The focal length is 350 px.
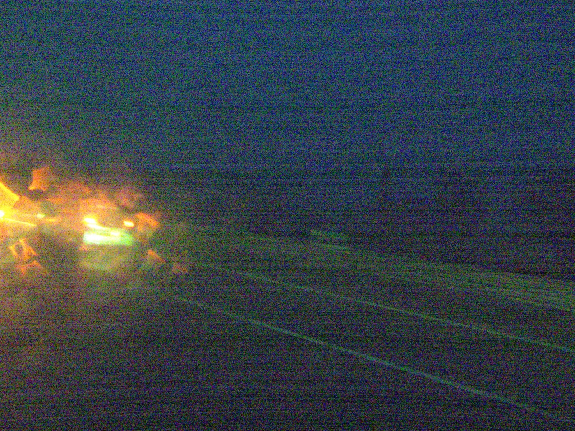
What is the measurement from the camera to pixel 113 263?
361 inches

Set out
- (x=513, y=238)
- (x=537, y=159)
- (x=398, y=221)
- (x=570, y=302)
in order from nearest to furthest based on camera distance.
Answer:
(x=537, y=159)
(x=570, y=302)
(x=513, y=238)
(x=398, y=221)

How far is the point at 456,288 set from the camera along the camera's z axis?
1058cm

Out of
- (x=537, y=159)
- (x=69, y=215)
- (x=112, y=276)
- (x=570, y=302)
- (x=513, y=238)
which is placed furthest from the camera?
(x=513, y=238)

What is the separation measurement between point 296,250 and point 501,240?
722 centimetres

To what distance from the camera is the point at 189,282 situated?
7.98 m

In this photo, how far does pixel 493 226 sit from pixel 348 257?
207 inches

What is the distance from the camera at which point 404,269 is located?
11.3 metres

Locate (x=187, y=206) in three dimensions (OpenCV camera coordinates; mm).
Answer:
(-6280, -551, 22177)

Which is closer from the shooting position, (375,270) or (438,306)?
(438,306)

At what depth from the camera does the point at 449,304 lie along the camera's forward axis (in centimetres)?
1033

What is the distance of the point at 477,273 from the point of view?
33.8 ft

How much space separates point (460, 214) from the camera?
14.4 m

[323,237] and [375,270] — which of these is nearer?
[375,270]

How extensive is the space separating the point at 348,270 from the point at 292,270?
2.08 meters

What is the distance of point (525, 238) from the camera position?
12681 mm

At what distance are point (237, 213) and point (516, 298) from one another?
504 inches

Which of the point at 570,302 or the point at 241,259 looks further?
the point at 241,259

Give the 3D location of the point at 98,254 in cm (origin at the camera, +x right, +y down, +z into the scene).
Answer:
(-537, 107, 991)

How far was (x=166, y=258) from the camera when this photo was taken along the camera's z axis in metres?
11.3

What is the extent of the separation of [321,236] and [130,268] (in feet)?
21.4

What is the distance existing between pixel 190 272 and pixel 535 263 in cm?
1183

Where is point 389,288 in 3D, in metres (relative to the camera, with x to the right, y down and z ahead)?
(3.25, 2.24, 11.34)
